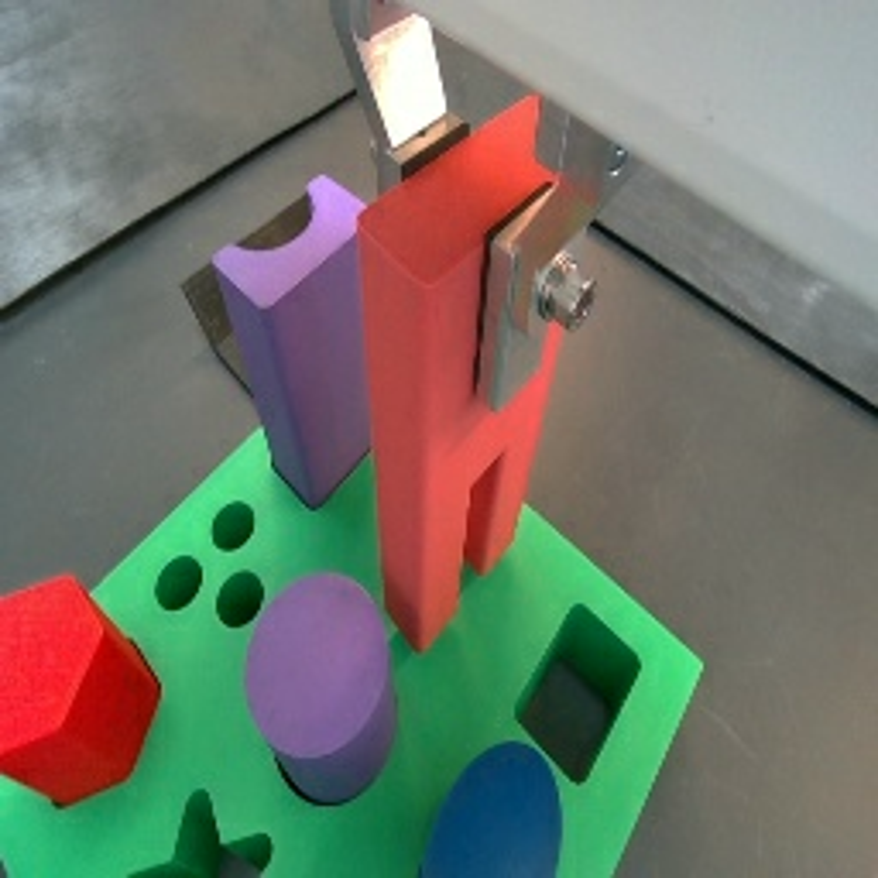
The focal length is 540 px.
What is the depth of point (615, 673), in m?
0.255
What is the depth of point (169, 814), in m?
0.208
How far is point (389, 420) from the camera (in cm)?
15.2
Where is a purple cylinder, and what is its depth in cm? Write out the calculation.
Position in the image: (320, 694)
Edge pixels: (248, 698), (387, 680)
Span in pixels = √((387 - 248)² + (698 - 680)²) = 140 px
Actual span ≈ 4.7 cm
Depth = focal length × actual span / span in pixels = 540 × 4.7 / 140 = 18.1 cm
